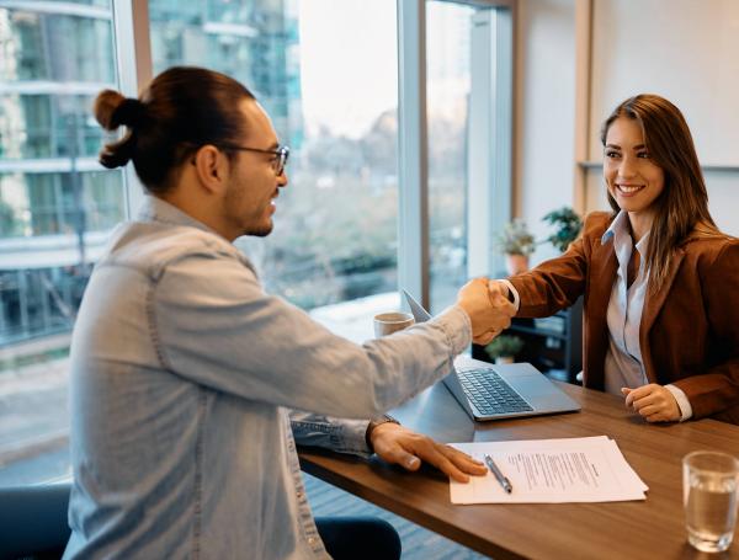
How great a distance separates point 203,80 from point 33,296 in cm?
172

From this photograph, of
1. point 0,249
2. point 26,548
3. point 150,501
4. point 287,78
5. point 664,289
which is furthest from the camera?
point 287,78

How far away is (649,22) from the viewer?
341 centimetres

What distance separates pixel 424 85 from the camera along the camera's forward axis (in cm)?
338

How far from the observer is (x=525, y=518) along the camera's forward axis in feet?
3.57

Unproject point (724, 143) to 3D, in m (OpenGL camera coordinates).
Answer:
(1.54, 0.59, -3.23)

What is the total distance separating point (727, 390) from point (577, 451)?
1.36 feet

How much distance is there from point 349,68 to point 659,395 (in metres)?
2.33

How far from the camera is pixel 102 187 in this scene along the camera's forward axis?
2633mm

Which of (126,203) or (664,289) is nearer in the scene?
(664,289)

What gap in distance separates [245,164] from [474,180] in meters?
2.91

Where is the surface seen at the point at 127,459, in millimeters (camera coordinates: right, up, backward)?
(-331, -246, -1020)

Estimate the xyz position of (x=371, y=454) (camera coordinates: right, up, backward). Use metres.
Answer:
(0.00, -0.31, -1.34)

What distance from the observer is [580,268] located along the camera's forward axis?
1.95 m

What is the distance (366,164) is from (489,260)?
0.99 metres

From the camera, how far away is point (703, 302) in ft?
5.31

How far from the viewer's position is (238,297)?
1011mm

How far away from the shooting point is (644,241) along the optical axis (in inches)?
68.2

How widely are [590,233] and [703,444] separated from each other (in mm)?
751

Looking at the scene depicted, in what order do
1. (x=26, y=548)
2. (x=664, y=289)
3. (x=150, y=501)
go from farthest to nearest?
1. (x=664, y=289)
2. (x=26, y=548)
3. (x=150, y=501)

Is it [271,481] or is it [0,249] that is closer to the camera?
[271,481]

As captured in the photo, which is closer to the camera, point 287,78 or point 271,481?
point 271,481

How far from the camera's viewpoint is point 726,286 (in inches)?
62.1
